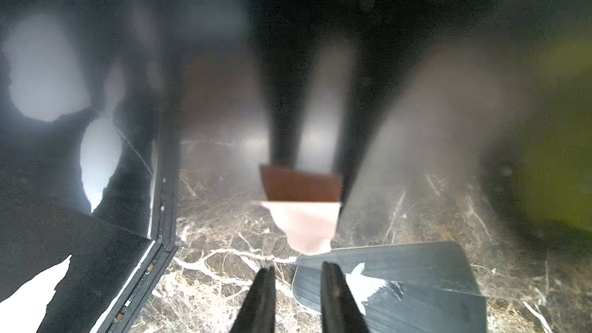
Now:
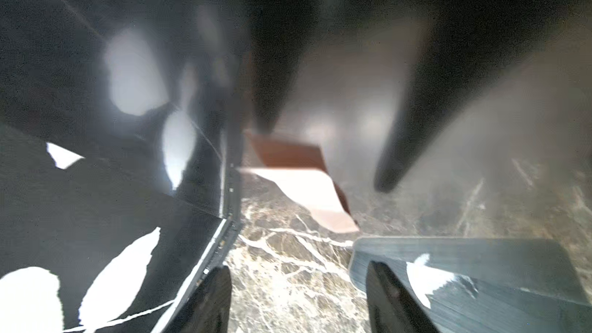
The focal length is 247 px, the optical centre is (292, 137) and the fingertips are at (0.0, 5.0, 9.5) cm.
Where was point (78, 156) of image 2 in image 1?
out of view
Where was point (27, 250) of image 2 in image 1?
out of view
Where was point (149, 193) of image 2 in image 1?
[58, 214]
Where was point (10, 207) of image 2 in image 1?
out of view
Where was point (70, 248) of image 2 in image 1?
out of view
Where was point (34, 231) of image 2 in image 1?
out of view
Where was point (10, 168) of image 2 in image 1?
out of view
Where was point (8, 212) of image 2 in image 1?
out of view
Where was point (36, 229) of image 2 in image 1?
out of view
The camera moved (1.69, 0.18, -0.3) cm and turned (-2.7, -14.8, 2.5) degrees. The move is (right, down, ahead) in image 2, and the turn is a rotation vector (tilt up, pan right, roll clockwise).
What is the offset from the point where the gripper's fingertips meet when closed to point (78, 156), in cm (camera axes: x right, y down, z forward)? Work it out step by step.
In image 1: out of view, so can't triangulate
Estimated depth ≈ 19.1 cm
Right of the camera = (x − centre x) × depth ÷ focal length = (78 − 292) × 19.1 ÷ 247 = -16.5 cm
Down from the camera = (y − centre y) × depth ÷ focal length = (156 − 137) × 19.1 ÷ 247 = 1.5 cm
Offset = (right, down, depth) − fingertips = (-16.5, 1.5, 19.1) − (0.0, 5.0, 9.5) = (-16.5, -3.5, 9.6) cm
Between the fingers? no
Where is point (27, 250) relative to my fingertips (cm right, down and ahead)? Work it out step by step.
In image 1: out of view, so can't triangulate
Estimated depth ≈ 18.2 cm
Right of the camera ≈ -19.5 cm
Down from the camera ≈ 7.9 cm
Offset = (right, down, depth) − fingertips = (-19.5, 7.9, 18.2) − (0.0, 5.0, 9.5) = (-19.5, 2.9, 8.7) cm
Between the fingers? no
